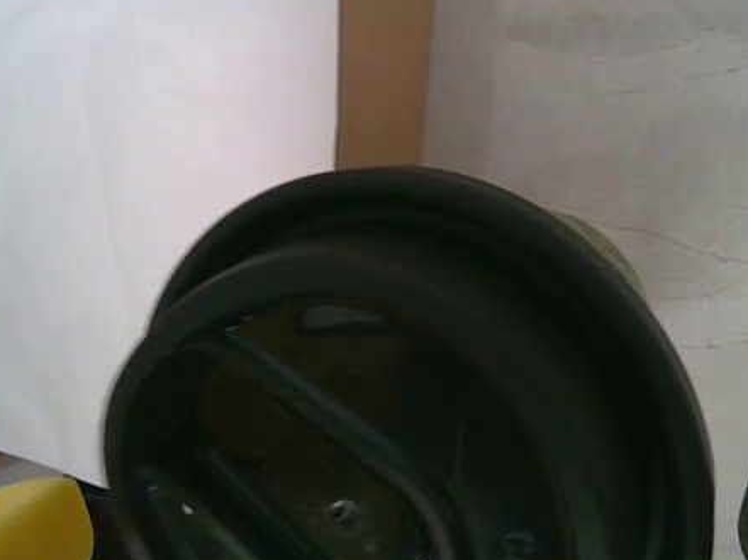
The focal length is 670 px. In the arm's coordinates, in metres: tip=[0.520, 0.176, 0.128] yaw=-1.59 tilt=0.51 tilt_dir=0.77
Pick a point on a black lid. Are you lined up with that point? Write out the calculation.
Black lid: pixel (406, 435)
Where the gripper would land: (418, 510)
Gap right in the picture: about 0.004 m
Gap up in the picture: about 0.016 m
Picture right, in the arm's axes = (cos(yaw), sin(yaw)) = (cos(-1.59), sin(-1.59)) = (-0.019, -1.000)
Picture up, in the arm's axes = (-sin(yaw), cos(yaw)) = (1.000, -0.019)
Move = gap right * picture right + gap up * picture up = 0.004 * (-0.019, -1.000) + 0.016 * (1.000, -0.019) = (0.016, -0.004) m
New position = tip + move = (0.520, 0.176) + (0.016, -0.004) = (0.536, 0.172) m
Length of the move = sqrt(0.016^2 + (-0.004)^2) = 0.016 m
Lined up (within 0.02 m)? 0.016 < 0.02, so yes
